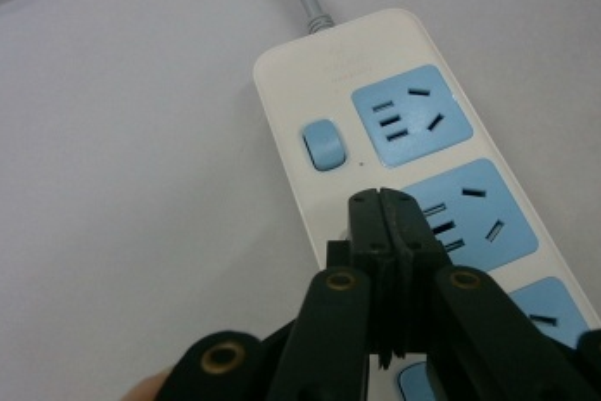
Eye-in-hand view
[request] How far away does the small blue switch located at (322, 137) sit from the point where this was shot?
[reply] 133mm
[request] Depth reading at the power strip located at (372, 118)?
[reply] 136mm
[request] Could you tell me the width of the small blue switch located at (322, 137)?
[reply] 12mm
